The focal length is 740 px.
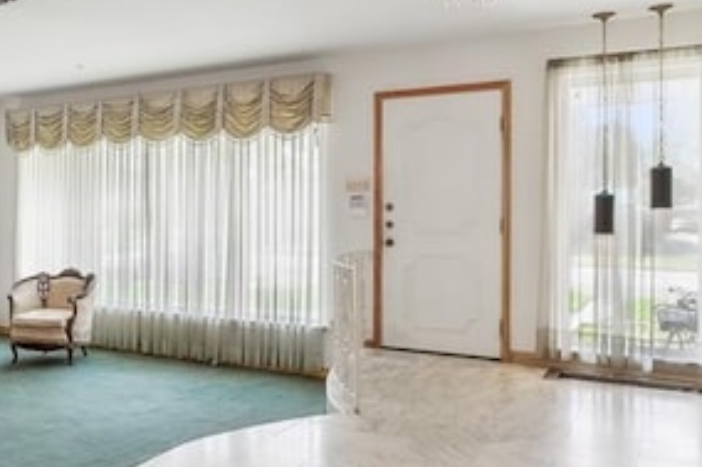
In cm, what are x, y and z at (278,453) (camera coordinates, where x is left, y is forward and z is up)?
(42, 407, -119)

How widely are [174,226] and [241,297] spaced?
1.02 metres

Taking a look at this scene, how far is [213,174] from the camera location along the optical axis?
22.8 feet

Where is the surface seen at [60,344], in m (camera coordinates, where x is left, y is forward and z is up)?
(2.68, 6.49, -1.04)

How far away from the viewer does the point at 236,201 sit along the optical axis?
6871 millimetres

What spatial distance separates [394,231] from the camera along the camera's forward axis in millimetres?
6481

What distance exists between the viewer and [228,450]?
4106 millimetres

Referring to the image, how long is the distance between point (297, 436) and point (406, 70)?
3348mm

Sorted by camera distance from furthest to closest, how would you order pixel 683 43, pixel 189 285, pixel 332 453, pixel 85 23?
pixel 189 285, pixel 683 43, pixel 85 23, pixel 332 453

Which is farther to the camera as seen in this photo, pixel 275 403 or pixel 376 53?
pixel 376 53

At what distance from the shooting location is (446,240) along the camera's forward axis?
6347mm

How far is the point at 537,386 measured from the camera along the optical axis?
5554 millimetres

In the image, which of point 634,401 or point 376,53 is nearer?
point 634,401

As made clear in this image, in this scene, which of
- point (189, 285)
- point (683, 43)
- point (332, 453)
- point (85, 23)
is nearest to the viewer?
point (332, 453)

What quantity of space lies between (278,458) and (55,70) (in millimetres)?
4368

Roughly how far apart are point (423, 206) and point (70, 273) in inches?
139

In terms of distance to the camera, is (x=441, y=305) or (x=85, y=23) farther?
(x=441, y=305)

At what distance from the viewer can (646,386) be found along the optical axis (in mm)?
5720

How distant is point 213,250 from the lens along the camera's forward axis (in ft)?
22.8

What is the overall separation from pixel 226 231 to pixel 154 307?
3.65 feet

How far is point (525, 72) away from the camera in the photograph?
6141 mm

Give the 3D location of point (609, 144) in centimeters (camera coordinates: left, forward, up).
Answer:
(-180, 598, 66)

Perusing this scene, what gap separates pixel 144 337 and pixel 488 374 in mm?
3256
